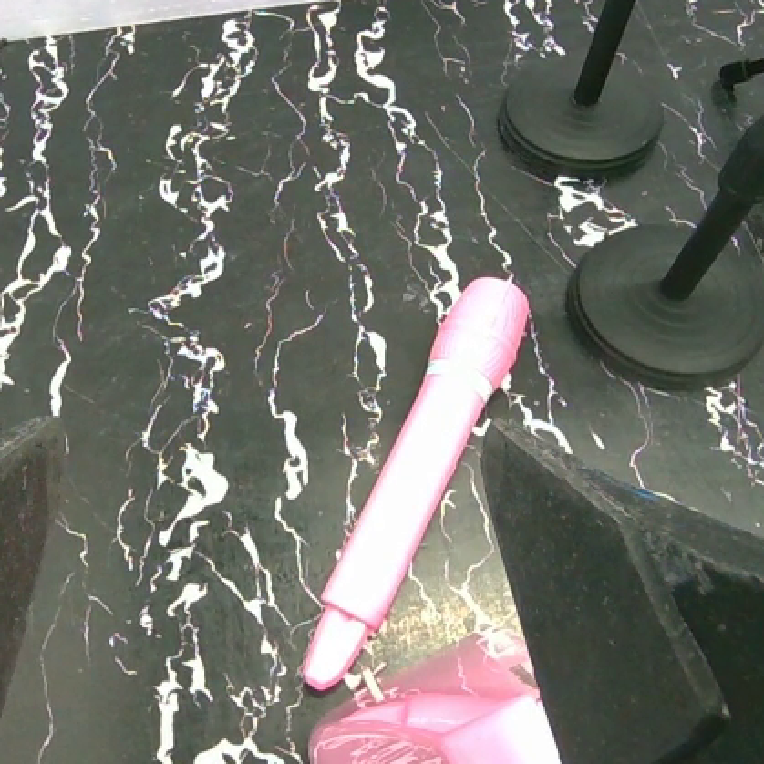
Set the gripper width for the pink microphone near (480, 336): how wide is it? Roughly is fine.
Answer:
0.03 m
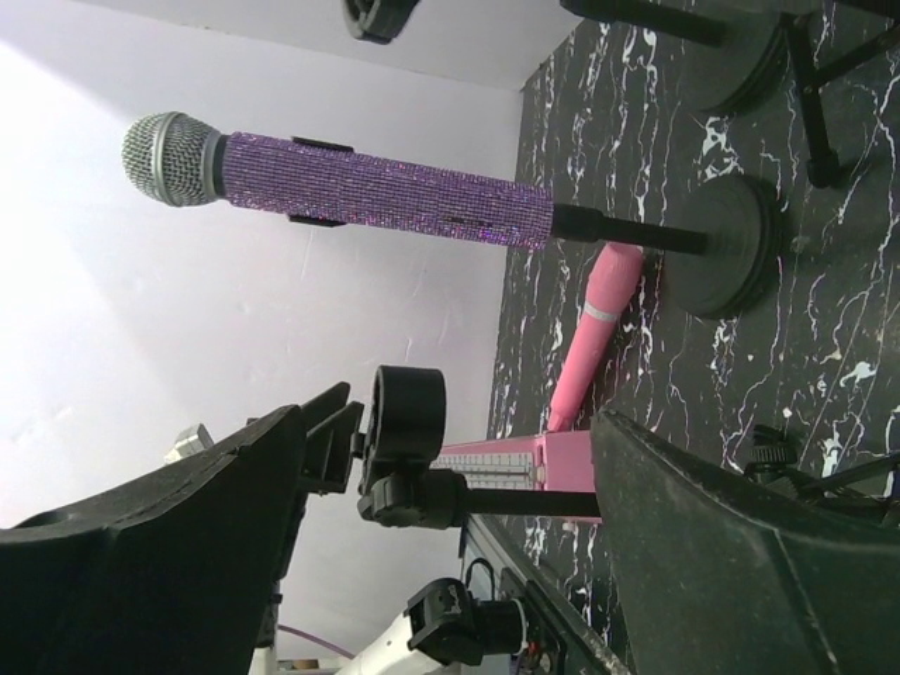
Set the gripper width for the glittery purple microphone near (179, 161): how wide is it? Roughly is fine.
Answer:
0.05 m
